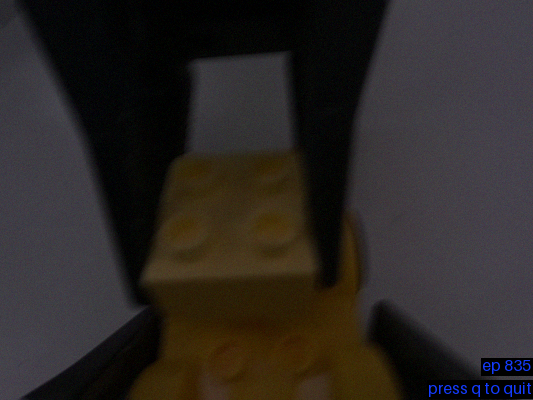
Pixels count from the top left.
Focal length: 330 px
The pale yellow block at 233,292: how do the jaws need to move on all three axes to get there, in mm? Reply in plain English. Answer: To get to the pale yellow block at 233,292: 8 mm to the left, 27 mm up and 18 mm back.
